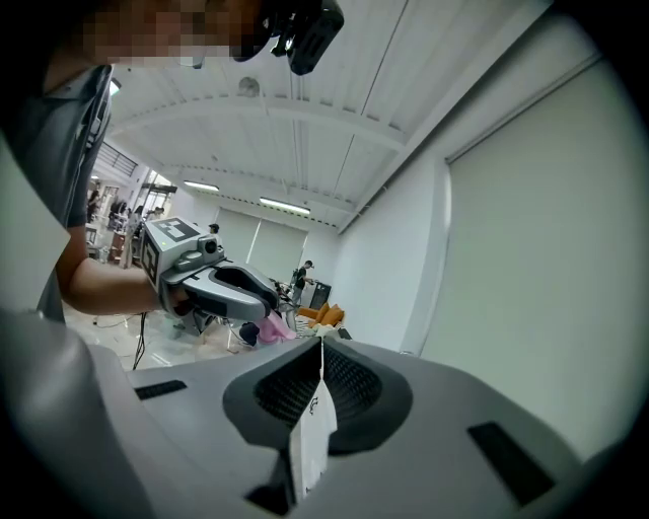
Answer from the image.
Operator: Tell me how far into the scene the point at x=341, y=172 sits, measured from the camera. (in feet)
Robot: 7.3
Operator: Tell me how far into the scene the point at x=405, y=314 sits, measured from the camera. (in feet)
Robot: 3.2
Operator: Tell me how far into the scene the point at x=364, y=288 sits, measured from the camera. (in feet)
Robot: 6.1
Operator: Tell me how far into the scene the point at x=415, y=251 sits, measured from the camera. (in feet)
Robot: 3.5
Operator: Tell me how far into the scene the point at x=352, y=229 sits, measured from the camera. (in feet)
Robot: 11.7
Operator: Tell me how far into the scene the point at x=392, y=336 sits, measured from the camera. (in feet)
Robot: 3.3
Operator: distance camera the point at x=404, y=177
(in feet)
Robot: 5.1
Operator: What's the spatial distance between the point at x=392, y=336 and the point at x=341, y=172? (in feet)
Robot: 7.4
